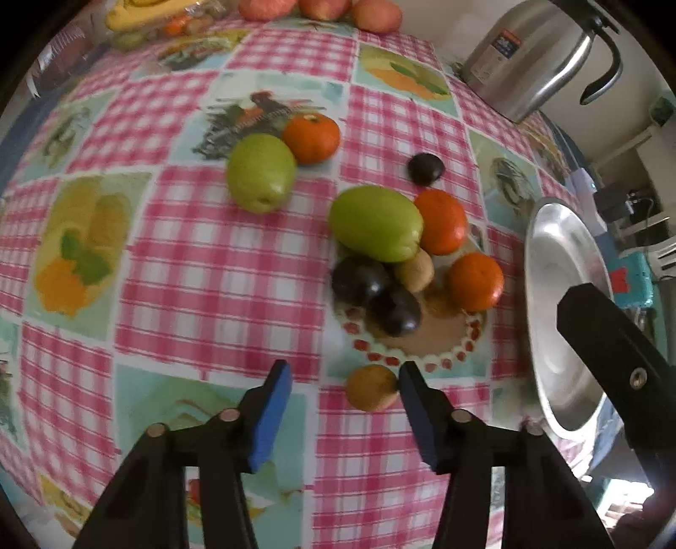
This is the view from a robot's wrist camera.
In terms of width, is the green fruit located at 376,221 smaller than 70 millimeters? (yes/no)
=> yes
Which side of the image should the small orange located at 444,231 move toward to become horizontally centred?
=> left
